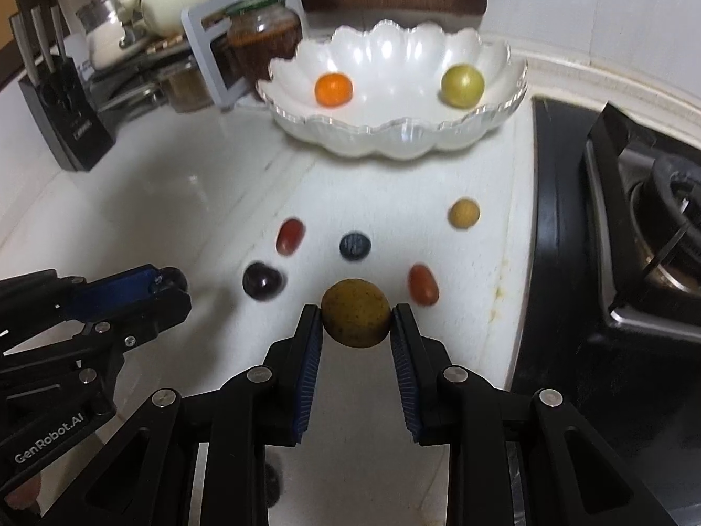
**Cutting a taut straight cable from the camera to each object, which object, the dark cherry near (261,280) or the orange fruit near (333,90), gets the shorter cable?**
The dark cherry.

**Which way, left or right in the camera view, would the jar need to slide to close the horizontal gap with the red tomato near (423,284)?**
Right.

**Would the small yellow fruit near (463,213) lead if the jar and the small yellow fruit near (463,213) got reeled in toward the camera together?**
Yes.

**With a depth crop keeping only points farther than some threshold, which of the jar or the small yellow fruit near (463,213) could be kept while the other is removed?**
The jar.

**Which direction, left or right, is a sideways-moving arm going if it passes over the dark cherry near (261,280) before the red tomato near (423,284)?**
Right.

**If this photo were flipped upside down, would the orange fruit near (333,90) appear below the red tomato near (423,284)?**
Yes.

